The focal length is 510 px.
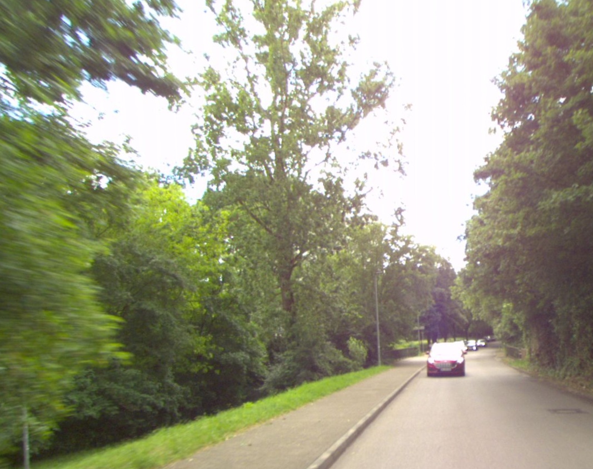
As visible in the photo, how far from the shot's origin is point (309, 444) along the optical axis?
8.04m

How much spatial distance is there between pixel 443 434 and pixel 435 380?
13.5 m

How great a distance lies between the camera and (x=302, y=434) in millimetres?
8991

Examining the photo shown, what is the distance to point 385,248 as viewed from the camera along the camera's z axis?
39106 mm

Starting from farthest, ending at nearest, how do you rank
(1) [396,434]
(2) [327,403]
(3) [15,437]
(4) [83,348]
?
(2) [327,403], (1) [396,434], (3) [15,437], (4) [83,348]

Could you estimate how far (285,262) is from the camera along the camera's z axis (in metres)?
31.5

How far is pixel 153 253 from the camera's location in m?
31.8

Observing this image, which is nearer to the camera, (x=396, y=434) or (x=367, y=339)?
(x=396, y=434)

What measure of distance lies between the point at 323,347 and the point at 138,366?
32.8 feet

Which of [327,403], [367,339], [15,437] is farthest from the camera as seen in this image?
[367,339]

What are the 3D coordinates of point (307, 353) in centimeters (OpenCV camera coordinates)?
(66, 644, 2825)

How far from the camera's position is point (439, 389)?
17.3 metres

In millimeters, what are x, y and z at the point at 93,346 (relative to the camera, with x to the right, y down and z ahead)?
(-1105, 654, 3231)

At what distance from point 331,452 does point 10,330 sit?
5086 mm

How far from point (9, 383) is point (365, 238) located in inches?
1329

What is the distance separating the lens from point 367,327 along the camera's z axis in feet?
110

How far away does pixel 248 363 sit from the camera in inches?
1590

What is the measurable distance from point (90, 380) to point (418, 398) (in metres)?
13.3

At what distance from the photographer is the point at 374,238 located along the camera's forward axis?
37.5m

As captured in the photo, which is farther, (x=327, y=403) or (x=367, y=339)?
(x=367, y=339)

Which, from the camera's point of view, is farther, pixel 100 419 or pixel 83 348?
pixel 100 419

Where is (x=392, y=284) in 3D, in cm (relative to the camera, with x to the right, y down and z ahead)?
(695, 338, 3660)

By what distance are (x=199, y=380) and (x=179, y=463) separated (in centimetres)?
2867
